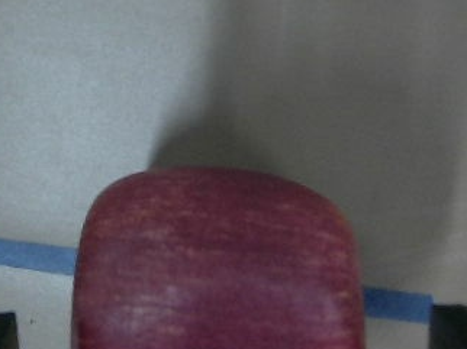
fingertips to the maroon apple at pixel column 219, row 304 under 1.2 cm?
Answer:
no
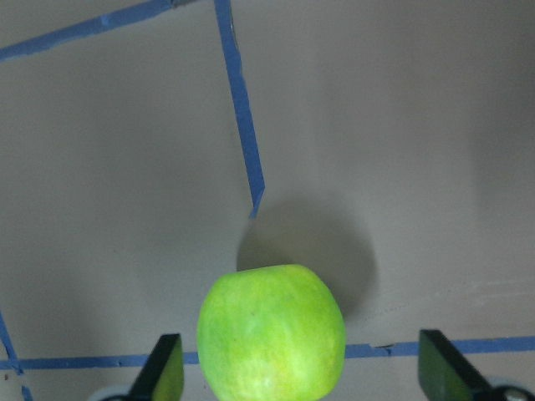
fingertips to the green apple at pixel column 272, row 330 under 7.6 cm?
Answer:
yes
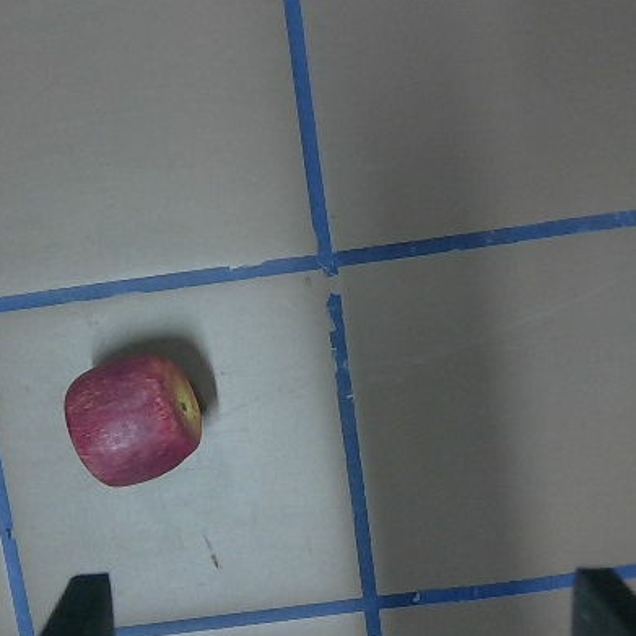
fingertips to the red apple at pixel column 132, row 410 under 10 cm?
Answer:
no
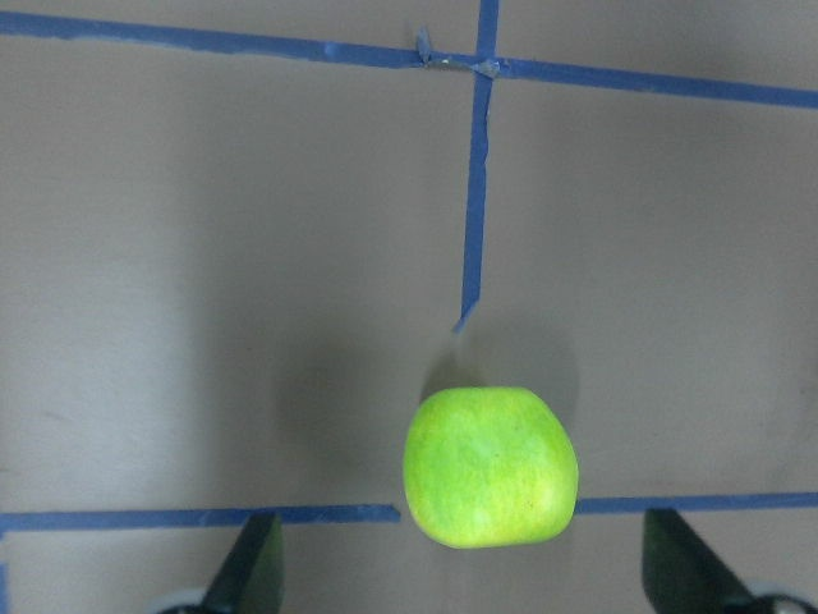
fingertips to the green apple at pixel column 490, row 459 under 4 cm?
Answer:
no
